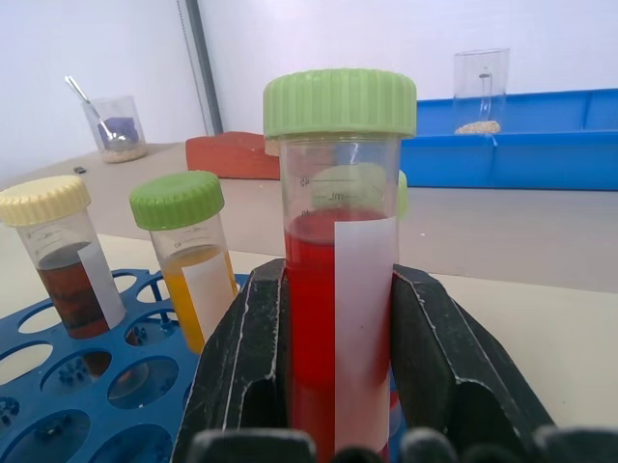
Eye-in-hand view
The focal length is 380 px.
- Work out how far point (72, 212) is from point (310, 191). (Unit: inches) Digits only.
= 5.3
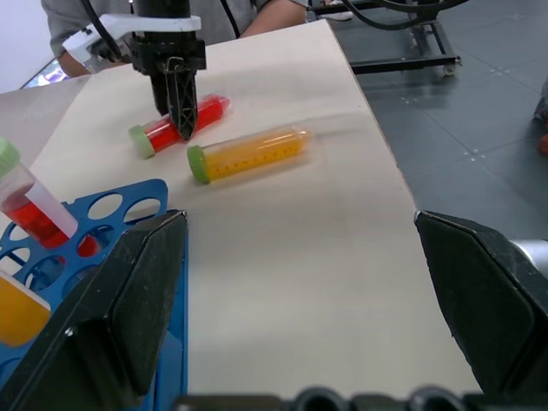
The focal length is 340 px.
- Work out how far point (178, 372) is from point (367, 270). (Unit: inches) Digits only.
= 5.2
